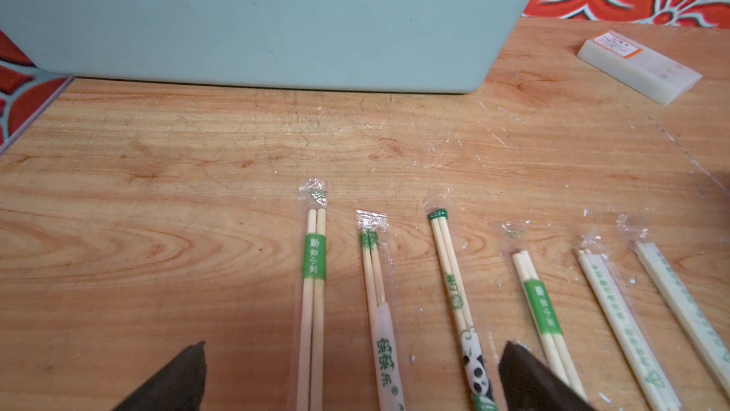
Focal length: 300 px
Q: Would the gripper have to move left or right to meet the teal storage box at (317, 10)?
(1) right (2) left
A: (2)
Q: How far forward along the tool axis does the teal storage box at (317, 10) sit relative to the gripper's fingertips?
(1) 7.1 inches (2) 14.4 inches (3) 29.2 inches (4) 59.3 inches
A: (1)
